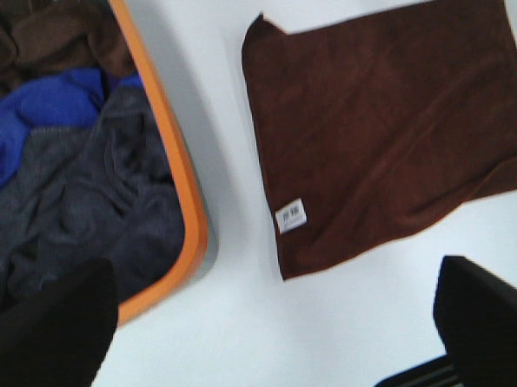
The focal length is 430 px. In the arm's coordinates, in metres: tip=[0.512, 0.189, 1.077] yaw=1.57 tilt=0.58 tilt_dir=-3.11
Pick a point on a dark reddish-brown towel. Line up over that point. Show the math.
Dark reddish-brown towel: at (394, 116)
Going straight down, the gripper lands at: (275, 275)
Gap right in the image ≈ 0.136 m
Gap up in the image ≈ 0.182 m
Image right, in the arm's axes = (cos(yaw), sin(yaw)) = (cos(1.57), sin(1.57)) = (0.001, 1.000)
Image up, in the arm's axes = (-sin(yaw), cos(yaw)) = (-1.000, 0.001)
Move = gap right × image right + gap up × image up = 0.136 × (0.001, 1.000) + 0.182 × (-1.000, 0.001) = (-0.182, 0.136) m
New position = tip + move = (0.512, 0.189) + (-0.182, 0.136) = (0.330, 0.325) m
Distance to move = √((-0.182)² + 0.136²) = 0.227 m
Lined up before moving (within 0.02 m)? 0.227 ≥ 0.02, so no
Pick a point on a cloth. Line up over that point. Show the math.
Cloth: at (66, 99)
Going straight down, the gripper lands at: (275, 275)
Gap right in the image ≈ -0.210 m
Gap up in the image ≈ 0.171 m
Image right, in the arm's axes = (cos(yaw), sin(yaw)) = (cos(1.57), sin(1.57)) = (0.001, 1.000)
Image up, in the arm's axes = (-sin(yaw), cos(yaw)) = (-1.000, 0.001)
Move = gap right × image right + gap up × image up = -0.210 × (0.001, 1.000) + 0.171 × (-1.000, 0.001) = (-0.171, -0.210) m
New position = tip + move = (0.512, 0.189) + (-0.171, -0.210) = (0.341, -0.021) m
Distance to move = √((-0.171)² + (-0.210)²) = 0.271 m
Lined up before moving (within 0.02 m)? 0.271 ≥ 0.02, so no
